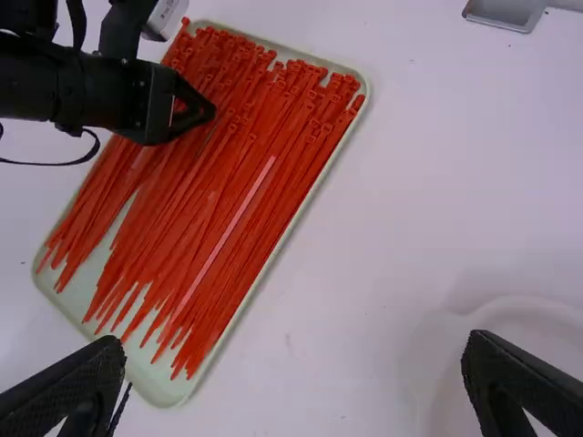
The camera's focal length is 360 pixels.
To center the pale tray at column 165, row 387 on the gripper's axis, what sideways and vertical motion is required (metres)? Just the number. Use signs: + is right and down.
(-0.12, 0.22)
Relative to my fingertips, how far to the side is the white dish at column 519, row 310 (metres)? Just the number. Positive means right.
0.15
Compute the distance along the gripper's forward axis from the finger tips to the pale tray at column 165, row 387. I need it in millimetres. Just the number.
164
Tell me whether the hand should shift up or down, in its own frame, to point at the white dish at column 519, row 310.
down
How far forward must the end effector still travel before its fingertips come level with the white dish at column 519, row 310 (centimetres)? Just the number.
12
